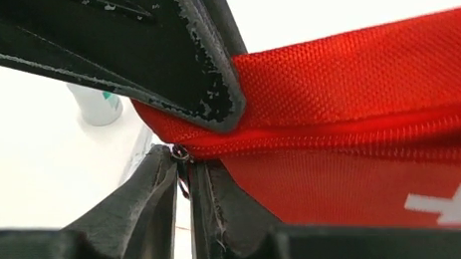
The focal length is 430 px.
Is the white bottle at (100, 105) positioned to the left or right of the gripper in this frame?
The answer is left.

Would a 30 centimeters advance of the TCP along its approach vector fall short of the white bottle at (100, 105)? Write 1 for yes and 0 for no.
0

